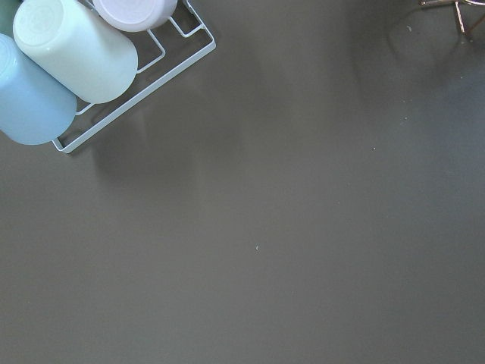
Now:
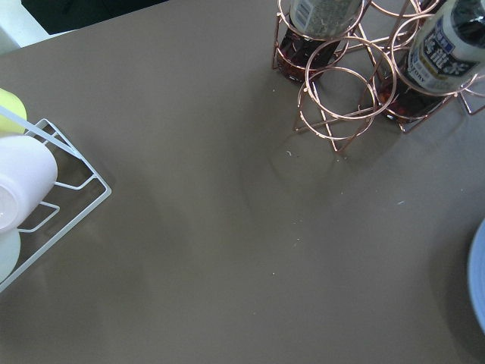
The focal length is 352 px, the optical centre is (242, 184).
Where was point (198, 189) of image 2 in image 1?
[306, 54]
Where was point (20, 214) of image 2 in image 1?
[154, 14]
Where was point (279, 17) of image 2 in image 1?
out of view
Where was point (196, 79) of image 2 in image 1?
out of view
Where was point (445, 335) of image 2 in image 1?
out of view
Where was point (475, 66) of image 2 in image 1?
out of view
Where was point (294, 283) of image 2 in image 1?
[394, 161]
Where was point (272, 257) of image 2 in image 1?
[374, 132]
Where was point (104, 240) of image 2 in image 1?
[204, 92]
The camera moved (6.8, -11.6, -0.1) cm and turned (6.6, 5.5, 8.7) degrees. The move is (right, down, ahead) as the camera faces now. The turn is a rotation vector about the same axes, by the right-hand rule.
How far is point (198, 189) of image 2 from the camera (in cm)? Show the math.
Same point in image 1: (306, 54)
Lens distortion: small
Without the rotation = (306, 54) rotated by (-6.6, -5.5, -8.7) degrees = (254, 94)
Disparity in y = 94 − 189 = -95 px
Pixels from centre = 94 − 184 = -90 px
Depth = (focal length × move down − pixels from centre × move ahead) / disparity = (352 × (-11.6) − (-90) × (-0.1)) / (-95) = (-4083.2 − 9) / (-95) = -4092.2 / (-95) = 43.1 cm
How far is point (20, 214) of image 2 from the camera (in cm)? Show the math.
Same point in image 1: (154, 14)
Lens distortion: small
Without the rotation = (154, 14) rotated by (-6.6, -5.5, -8.7) degrees = (100, 74)
Disparity in y = 74 − 214 = -140 px
Pixels from centre = 74 − 184 = -110 px
Depth = (focal length × move down − pixels from centre × move ahead) / disparity = (352 × (-11.6) − (-110) × (-0.1)) / (-140) = (-4083.2 − 11) / (-140) = -4094.2 / (-140) = 29.2 cm
